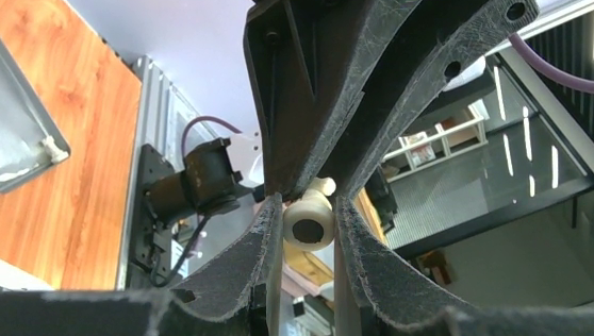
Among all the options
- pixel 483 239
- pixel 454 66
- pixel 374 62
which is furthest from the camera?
pixel 483 239

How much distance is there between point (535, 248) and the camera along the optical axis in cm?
385.5

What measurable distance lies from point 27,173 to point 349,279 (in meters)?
0.463

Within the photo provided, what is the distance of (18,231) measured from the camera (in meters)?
0.428

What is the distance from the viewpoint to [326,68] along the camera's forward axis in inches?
6.48

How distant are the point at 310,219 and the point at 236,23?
28.68 inches

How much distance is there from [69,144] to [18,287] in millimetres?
188

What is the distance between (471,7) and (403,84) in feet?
0.125

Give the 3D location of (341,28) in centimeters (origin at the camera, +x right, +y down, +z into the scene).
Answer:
(1.7, -5.2, 16.8)

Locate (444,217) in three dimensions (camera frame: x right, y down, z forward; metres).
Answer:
(1.371, 0.457, 4.232)

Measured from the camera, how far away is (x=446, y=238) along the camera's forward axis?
4.120 m

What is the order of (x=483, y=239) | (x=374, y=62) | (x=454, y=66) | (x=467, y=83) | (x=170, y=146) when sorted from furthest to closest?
(x=483, y=239)
(x=170, y=146)
(x=467, y=83)
(x=454, y=66)
(x=374, y=62)

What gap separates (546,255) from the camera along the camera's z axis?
3.800m

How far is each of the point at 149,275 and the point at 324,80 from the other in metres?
0.486

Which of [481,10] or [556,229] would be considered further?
[556,229]

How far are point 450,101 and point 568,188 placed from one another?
13.021ft

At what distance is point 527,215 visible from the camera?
3920 millimetres

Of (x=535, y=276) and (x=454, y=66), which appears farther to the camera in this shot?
(x=535, y=276)

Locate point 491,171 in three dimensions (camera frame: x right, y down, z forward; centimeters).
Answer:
(180.7, 3.4, 420.1)

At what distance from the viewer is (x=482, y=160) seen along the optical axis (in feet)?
14.030

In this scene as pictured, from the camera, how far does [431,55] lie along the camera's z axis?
6.62 inches

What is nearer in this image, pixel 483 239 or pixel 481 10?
pixel 481 10

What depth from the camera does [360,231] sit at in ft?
0.359
